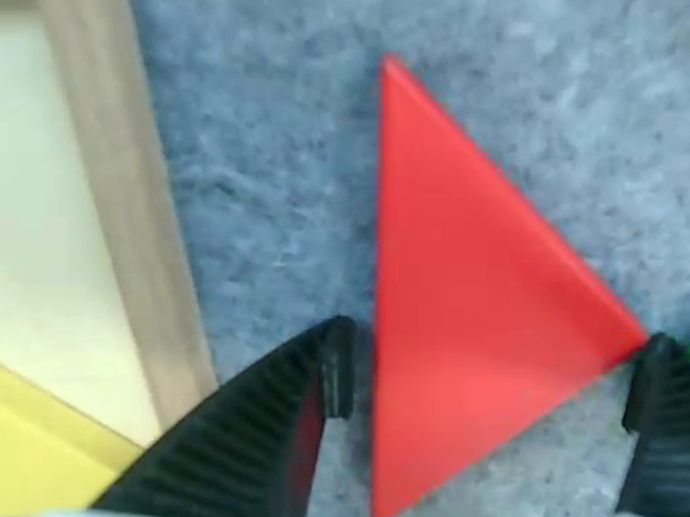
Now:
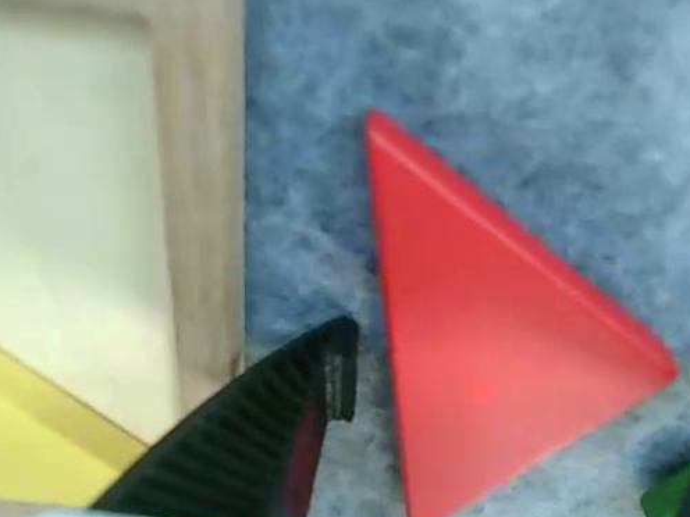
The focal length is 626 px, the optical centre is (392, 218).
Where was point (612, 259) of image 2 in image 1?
[523, 149]
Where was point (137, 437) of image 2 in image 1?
[123, 435]
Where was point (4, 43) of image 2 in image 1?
out of view
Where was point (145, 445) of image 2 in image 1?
[135, 443]
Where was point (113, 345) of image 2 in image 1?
[85, 337]
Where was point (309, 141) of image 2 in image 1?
[209, 88]
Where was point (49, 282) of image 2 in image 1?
[17, 279]
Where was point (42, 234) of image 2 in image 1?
[2, 229]
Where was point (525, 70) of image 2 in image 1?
out of view
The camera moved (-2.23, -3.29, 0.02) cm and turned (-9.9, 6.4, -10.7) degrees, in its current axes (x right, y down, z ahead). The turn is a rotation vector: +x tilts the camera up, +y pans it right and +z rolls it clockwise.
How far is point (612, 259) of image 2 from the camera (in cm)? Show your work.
Same point in image 1: (523, 149)
Lens distortion: small
Without the rotation = (523, 149) rotated by (9.9, -6.4, 10.7) degrees = (475, 59)
Disparity in y = 59 - 259 = -200 px
Pixels from centre = 59 - 218 = -159 px
Depth = (focal length * move down - pixels from centre * move ahead) / disparity = (626 * (-3.29) - (-159) * 0.02) / (-200) = (-2059.54 - (-3.18)) / (-200) = -2056.36 / (-200) = 10.3 cm
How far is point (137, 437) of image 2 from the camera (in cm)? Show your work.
Same point in image 1: (123, 435)
Lens distortion: small
Without the rotation = (123, 435) rotated by (9.9, -6.4, 10.7) degrees = (21, 269)
Disparity in y = 269 - 437 = -168 px
Pixels from centre = 269 - 218 = 51 px
Depth = (focal length * move down - pixels from centre * move ahead) / disparity = (626 * (-3.29) - 51 * 0.02) / (-168) = (-2059.54 - 1.02) / (-168) = -2060.56 / (-168) = 12.3 cm
